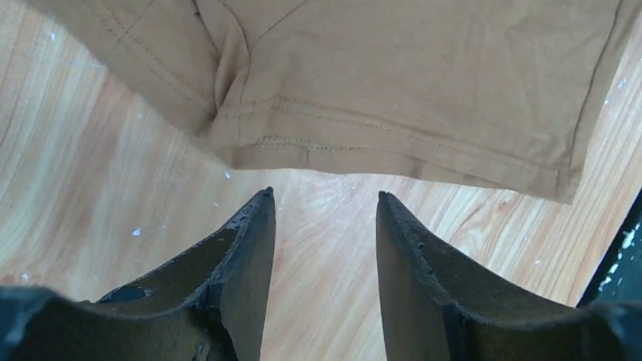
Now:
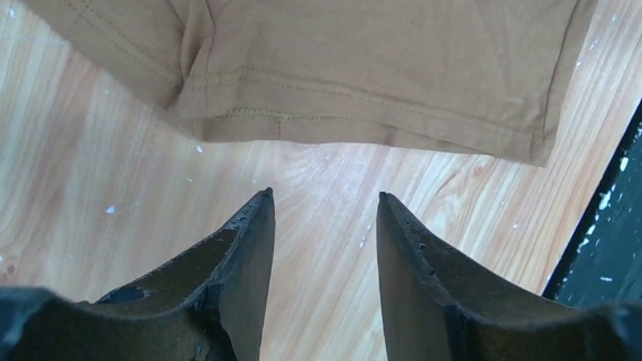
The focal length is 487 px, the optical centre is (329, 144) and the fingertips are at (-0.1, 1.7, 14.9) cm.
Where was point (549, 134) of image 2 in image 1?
[575, 171]
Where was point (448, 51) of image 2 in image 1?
[477, 86]
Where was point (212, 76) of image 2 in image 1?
[246, 105]
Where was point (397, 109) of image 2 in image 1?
[425, 142]
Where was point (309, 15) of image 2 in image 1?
[342, 47]
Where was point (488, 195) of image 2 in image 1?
[512, 230]
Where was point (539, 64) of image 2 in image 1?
[567, 101]
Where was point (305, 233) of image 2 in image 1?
[328, 263]
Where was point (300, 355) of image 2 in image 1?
out of view
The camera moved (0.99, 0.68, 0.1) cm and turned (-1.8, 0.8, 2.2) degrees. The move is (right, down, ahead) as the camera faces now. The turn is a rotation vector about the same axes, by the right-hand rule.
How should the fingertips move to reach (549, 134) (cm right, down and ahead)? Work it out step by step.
In image 1: (575, 171)
Lens distortion: small
Corrected for the turn = (575, 171) rotated by (1.8, -0.8, -2.2) degrees = (567, 146)
Shift in x = 567 − 549 = 18 px
Pixels from centre = 567 − 329 = 238 px
Depth = (focal length × move right − pixels from centre × move ahead) / shift = (487 × 0.99 − 238 × 0.1) / 18 = (482.13 − 23.8) / 18 = 458.33 / 18 = 25.5 cm
Right of the camera = (x − centre x) × depth / focal length = (549 − 329) × 25.5 / 487 = 11.5 cm
Down from the camera = (y − centre y) × depth / focal length = (134 − 144) × 25.5 / 487 = -0.5 cm
From the fingertips = (right, down, depth) − fingertips = (11.5, -0.5, 25.5) − (-0.1, 1.7, 14.9) = (11.6, -2.2, 10.6) cm
Would closing now pinch that exact spot? no
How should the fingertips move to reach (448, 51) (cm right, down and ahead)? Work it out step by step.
In image 1: (477, 86)
Lens distortion: small
Corrected for the turn = (477, 86) rotated by (1.8, -0.8, -2.2) degrees = (468, 65)
Shift in x = 468 − 448 = 20 px
Pixels from centre = 468 − 329 = 139 px
Depth = (focal length × move right − pixels from centre × move ahead) / shift = (487 × 0.99 − 139 × 0.1) / 20 = (482.13 − 13.9) / 20 = 468.23 / 20 = 23.4 cm
Right of the camera = (x − centre x) × depth / focal length = (448 − 329) × 23.4 / 487 = 5.7 cm
Down from the camera = (y − centre y) × depth / focal length = (51 − 144) × 23.4 / 487 = -4.5 cm
From the fingertips = (right, down, depth) − fingertips = (5.7, -4.5, 23.4) − (-0.1, 1.7, 14.9) = (5.8, -6.2, 8.5) cm
Would closing now pinch that exact spot? no
